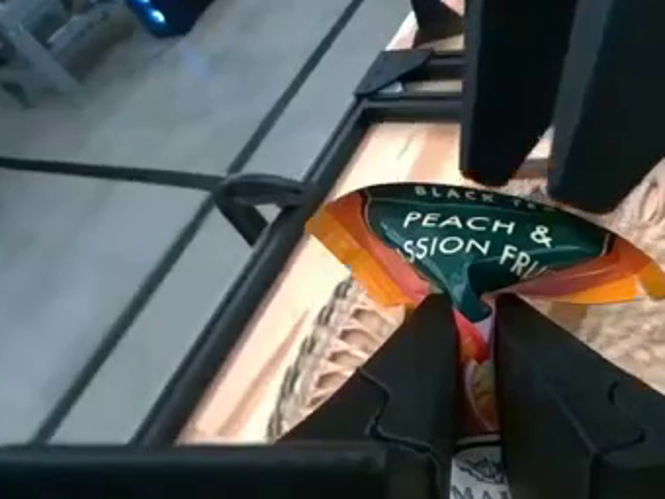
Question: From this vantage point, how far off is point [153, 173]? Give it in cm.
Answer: That's 255.9 cm.

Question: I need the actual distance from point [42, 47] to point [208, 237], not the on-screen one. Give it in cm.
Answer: Roughly 165.9 cm in a straight line.

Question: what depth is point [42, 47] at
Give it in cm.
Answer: The camera is 311.4 cm from point [42, 47].

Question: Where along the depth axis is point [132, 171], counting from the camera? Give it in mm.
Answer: I'd say 2659 mm.

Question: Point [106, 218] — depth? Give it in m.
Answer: I'd estimate 2.502 m.

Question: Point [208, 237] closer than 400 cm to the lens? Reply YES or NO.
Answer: YES

